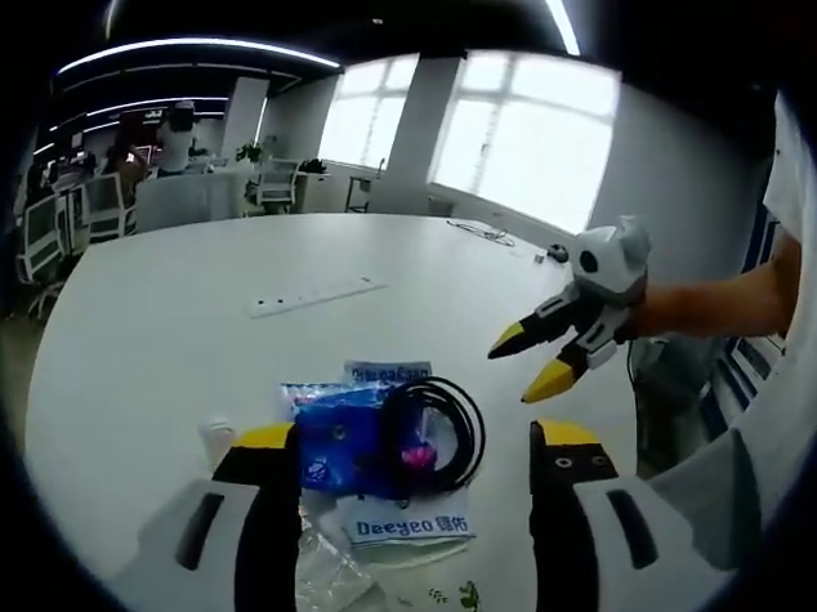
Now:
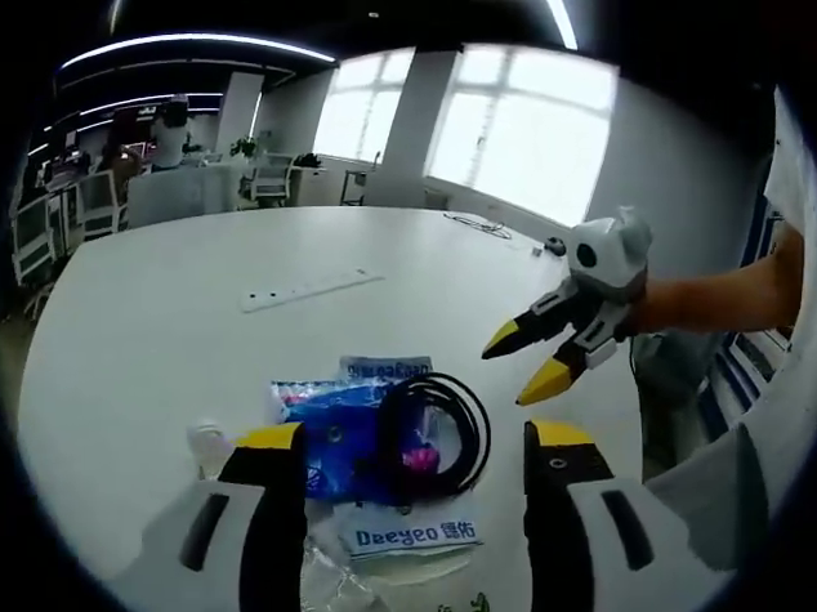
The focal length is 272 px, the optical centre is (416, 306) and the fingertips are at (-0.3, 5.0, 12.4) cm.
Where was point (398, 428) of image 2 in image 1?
[398, 428]
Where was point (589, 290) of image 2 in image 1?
[591, 295]
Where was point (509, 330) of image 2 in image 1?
[514, 331]
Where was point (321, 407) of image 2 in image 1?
[328, 407]
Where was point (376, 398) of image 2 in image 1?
[379, 400]
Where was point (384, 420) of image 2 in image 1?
[385, 420]
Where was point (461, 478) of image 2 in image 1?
[457, 475]
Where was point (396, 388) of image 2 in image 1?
[397, 391]
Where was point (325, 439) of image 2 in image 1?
[330, 437]
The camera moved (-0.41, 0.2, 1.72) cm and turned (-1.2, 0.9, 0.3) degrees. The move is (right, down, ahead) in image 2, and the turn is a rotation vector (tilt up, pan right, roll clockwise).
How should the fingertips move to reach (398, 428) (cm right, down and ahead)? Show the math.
Same point in image 1: (398, 428)
Lens distortion: small
With the camera's turn undone = (398, 428) rotated by (1.2, -0.9, -0.3) degrees = (395, 421)
Shift in y = 421 - 428 = -7 px, too small to triangulate
Depth: about 19.8 cm
Right of the camera: about -1.4 cm
Down from the camera: about 9.6 cm
Offset = (right, down, depth) - fingertips = (-1.4, 9.6, 19.8) - (-0.3, 5.0, 12.4) = (-1.1, 4.6, 7.4) cm
Between the fingers? no
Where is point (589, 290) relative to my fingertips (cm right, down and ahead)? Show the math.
Same point in image 1: (591, 295)
Lens distortion: too large to triangulate
Depth: about 23.0 cm
Right of the camera: about 17.2 cm
Down from the camera: about -1.6 cm
Offset = (right, down, depth) - fingertips = (17.2, -1.6, 23.0) - (-0.3, 5.0, 12.4) = (17.5, -6.6, 10.6) cm
Between the fingers? no
